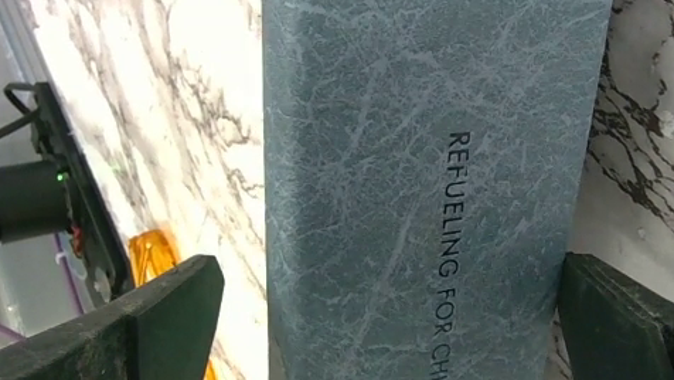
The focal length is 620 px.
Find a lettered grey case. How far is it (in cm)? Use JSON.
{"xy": [424, 61], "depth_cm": 10.9}
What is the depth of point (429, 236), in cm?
12.2
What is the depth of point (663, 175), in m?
0.15
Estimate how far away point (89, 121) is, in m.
0.47
